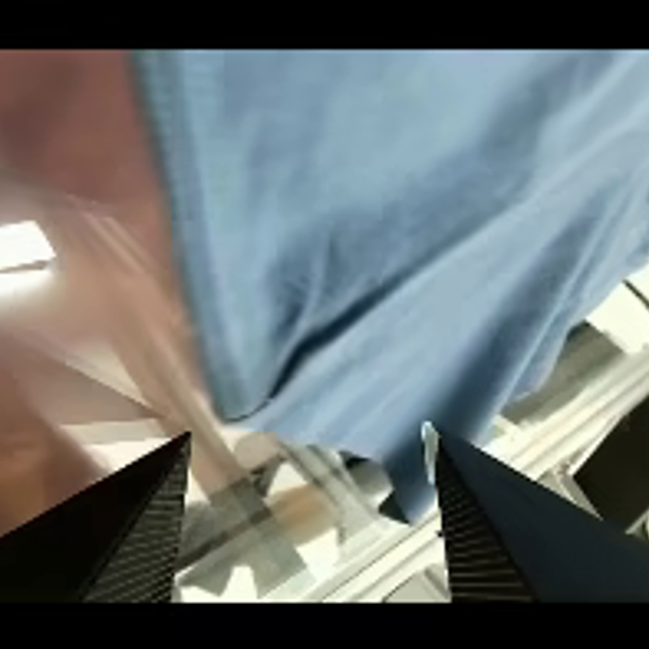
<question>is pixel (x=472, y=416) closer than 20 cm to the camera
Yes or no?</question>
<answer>No.</answer>
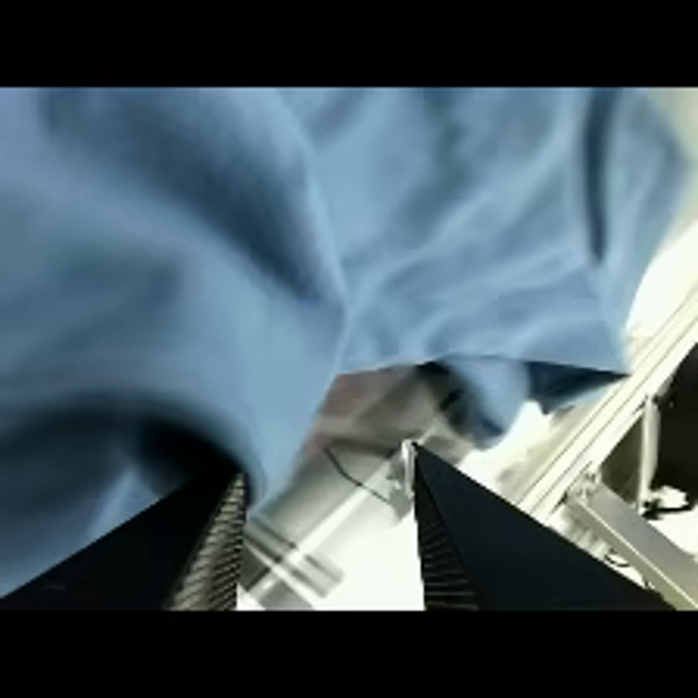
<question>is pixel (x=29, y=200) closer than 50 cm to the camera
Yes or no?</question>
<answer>Yes.</answer>
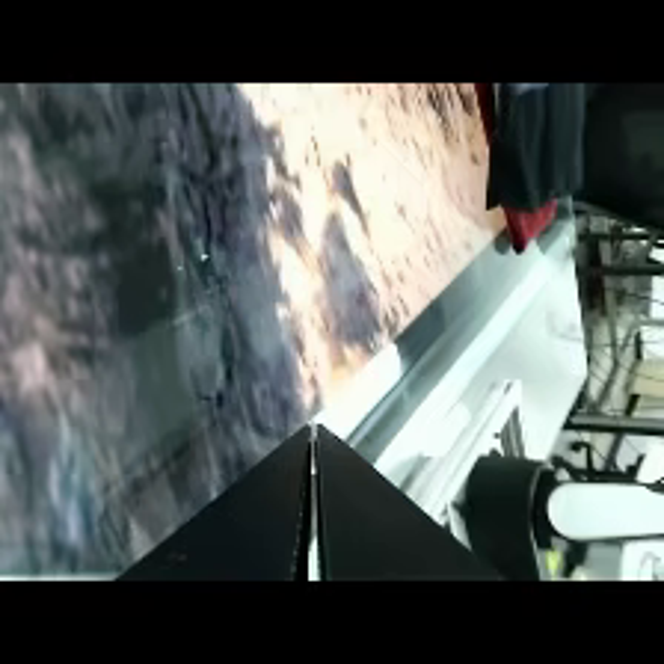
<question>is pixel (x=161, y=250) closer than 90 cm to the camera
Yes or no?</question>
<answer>Yes.</answer>
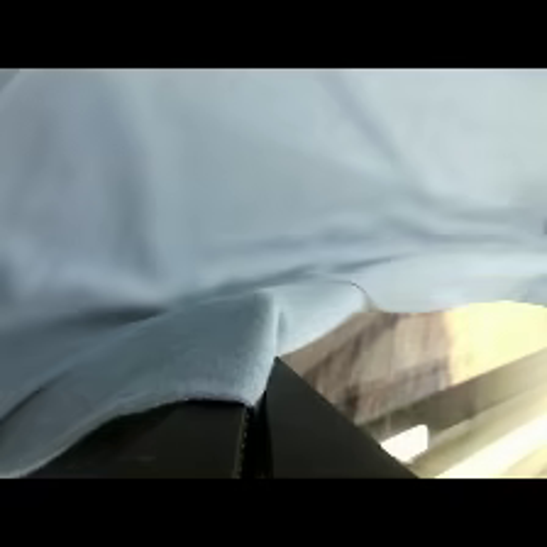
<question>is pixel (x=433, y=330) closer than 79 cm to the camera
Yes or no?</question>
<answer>Yes.</answer>
